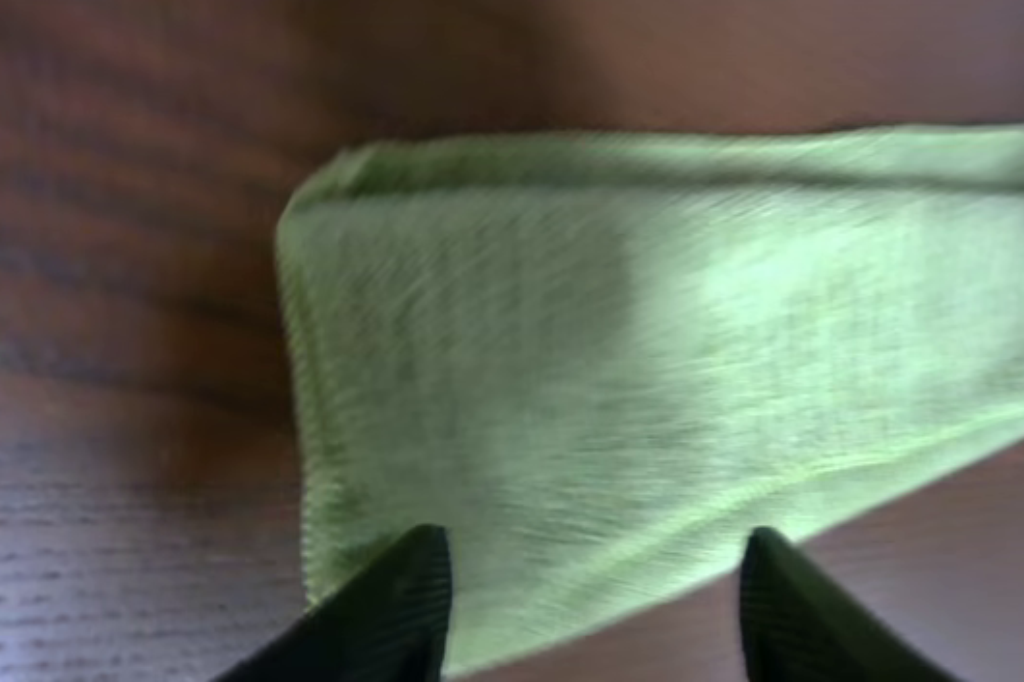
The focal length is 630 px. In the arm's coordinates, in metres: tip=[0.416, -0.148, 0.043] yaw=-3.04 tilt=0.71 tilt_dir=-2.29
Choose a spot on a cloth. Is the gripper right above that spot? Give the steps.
Cloth: at (655, 342)
Where the gripper would land: (457, 487)
Offset right in the image ≈ 0.052 m
Offset up in the image ≈ 0.032 m
Image right, in the arm's axes = (cos(yaw), sin(yaw)) = (cos(-3.04), sin(-3.04)) = (-0.995, -0.101)
Image up, in the arm's axes = (-sin(yaw), cos(yaw)) = (0.101, -0.995)
Move = offset right × image right + offset up × image up = 0.052 × (-0.995, -0.101) + 0.032 × (0.101, -0.995) = (-0.049, -0.037) m
Goal = tip + move = (0.416, -0.148) + (-0.049, -0.037) = (0.367, -0.185) m
Length of the move = √((-0.049)² + (-0.037)²) = 0.061 m
Lined up (within 0.02 m)? 0.061 ≥ 0.02, so no
